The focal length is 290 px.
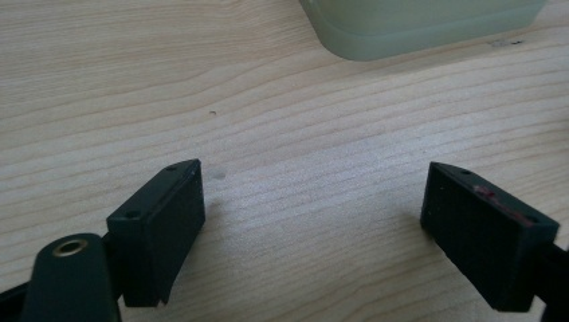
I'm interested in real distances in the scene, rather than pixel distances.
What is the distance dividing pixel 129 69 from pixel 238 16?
62 millimetres

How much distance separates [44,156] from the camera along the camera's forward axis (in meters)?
0.11

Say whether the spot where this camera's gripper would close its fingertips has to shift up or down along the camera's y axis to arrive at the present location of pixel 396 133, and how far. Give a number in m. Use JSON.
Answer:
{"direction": "up", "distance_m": 0.019}

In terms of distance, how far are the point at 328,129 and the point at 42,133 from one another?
117mm

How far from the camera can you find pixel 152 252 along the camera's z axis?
6.2 cm

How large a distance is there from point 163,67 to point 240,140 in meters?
0.06

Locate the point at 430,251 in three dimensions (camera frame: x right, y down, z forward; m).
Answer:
(0.049, 0.030, 0.097)

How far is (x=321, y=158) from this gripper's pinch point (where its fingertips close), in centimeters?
1.0

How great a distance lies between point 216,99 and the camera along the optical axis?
0.418 ft

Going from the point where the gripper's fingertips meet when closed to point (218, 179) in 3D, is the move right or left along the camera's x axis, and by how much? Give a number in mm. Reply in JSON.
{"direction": "left", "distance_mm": 35}

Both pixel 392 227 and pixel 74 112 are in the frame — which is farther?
pixel 74 112

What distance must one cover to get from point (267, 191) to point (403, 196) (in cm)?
5.0

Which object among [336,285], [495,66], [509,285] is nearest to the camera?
[509,285]

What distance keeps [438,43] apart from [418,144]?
62mm

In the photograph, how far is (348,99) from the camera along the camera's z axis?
128 mm

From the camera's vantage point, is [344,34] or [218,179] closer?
[218,179]

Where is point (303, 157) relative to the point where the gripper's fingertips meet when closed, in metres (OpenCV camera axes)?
(-0.002, -0.009, 0.000)

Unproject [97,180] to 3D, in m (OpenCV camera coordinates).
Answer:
(-0.070, 0.007, 0.109)

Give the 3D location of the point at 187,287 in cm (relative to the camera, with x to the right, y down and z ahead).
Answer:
(-3.1, 4.0, 9.1)

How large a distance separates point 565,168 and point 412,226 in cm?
6.9

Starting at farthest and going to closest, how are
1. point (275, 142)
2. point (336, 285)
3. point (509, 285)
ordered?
point (275, 142) > point (336, 285) > point (509, 285)

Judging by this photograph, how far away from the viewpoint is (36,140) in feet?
0.38

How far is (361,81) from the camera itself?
0.13 meters

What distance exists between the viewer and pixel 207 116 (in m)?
0.12

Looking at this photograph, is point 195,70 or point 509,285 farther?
point 195,70

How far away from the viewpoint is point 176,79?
13.3cm

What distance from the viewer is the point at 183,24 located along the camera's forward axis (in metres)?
0.15
